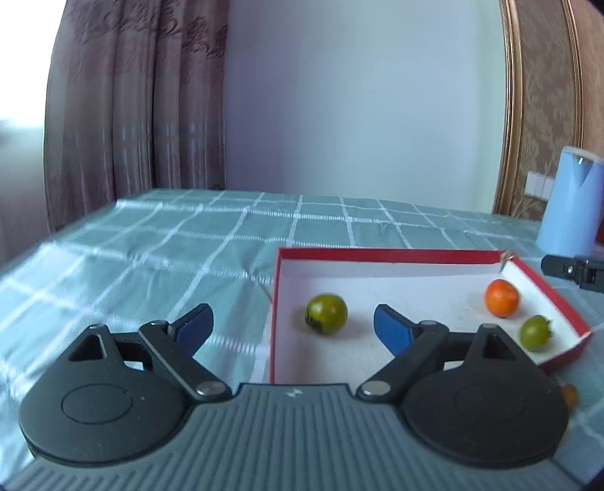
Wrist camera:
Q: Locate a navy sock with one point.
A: Not in frame
Q: How far off is the large green tomato near (327, 314) from whoever took this picture? Give it in inches. Digits only.
A: 8.3
